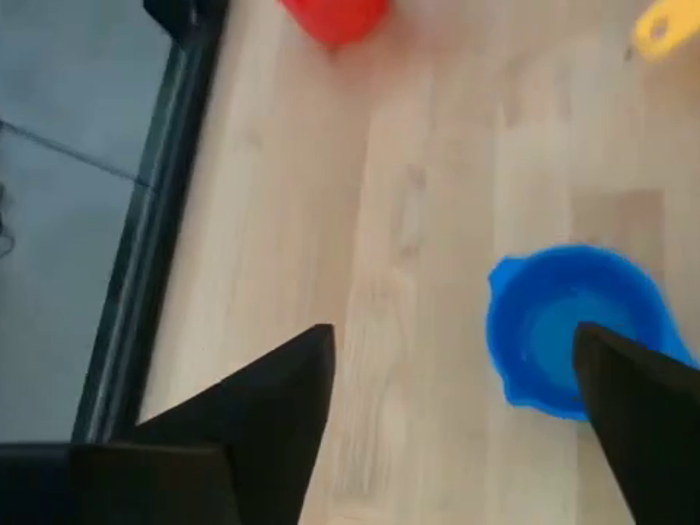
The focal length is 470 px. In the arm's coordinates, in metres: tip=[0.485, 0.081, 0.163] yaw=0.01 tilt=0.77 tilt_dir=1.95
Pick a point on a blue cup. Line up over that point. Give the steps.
Blue cup: at (570, 285)
Spot straight below the gripper: (524, 394)
Error right in the picture ~ 0.025 m
Error up in the picture ~ 0.056 m
Picture right, in the arm's axes = (cos(yaw), sin(yaw)) = (cos(0.01), sin(0.01)) = (1.000, 0.010)
Picture up, in the arm's axes = (-sin(yaw), cos(yaw)) = (-0.010, 1.000)
Move = error right * picture right + error up * picture up = 0.025 * (1.000, 0.010) + 0.056 * (-0.010, 1.000) = (0.024, 0.056) m
Target = tip + move = (0.485, 0.081) + (0.024, 0.056) = (0.509, 0.137) m
Distance to move = sqrt(0.024**2 + 0.056**2) = 0.061 m
Lined up before the move (within 0.02 m)? 0.061 >= 0.02, so no
